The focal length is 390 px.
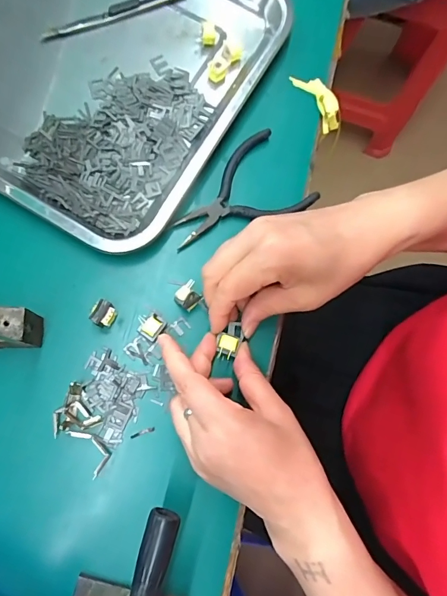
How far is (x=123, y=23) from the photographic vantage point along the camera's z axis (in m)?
0.357

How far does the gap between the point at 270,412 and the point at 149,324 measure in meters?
0.108

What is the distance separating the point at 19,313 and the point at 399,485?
27.3 centimetres

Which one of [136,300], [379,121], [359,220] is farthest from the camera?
[379,121]

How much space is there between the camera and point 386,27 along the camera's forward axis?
3.656ft

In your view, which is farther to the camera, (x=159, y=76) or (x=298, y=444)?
(x=159, y=76)

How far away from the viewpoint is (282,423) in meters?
0.259

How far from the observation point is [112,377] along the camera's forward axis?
11.30 inches

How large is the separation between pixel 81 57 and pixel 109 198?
0.142 meters

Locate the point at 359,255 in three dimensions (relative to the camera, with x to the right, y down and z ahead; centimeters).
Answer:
(8.1, -2.5, 25.7)

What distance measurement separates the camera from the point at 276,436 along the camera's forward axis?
0.239 meters

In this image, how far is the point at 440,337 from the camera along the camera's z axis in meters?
0.254

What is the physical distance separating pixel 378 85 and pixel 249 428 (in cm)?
137.4

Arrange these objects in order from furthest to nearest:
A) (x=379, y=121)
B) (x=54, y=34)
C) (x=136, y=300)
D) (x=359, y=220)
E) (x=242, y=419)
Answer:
(x=379, y=121) → (x=54, y=34) → (x=136, y=300) → (x=359, y=220) → (x=242, y=419)

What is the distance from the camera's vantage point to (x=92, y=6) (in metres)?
0.354

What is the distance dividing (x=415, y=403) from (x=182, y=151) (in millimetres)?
257

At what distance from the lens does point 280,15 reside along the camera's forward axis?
36.4 cm

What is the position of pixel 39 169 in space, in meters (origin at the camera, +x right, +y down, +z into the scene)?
(-0.158, -0.108, 0.315)

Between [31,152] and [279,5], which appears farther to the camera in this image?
[279,5]

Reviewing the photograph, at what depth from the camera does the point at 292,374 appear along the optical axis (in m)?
0.423

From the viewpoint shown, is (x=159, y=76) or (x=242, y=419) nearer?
(x=242, y=419)

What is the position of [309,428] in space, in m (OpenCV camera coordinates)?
(0.085, 0.137, 0.412)

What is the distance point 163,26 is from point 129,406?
1.123 feet
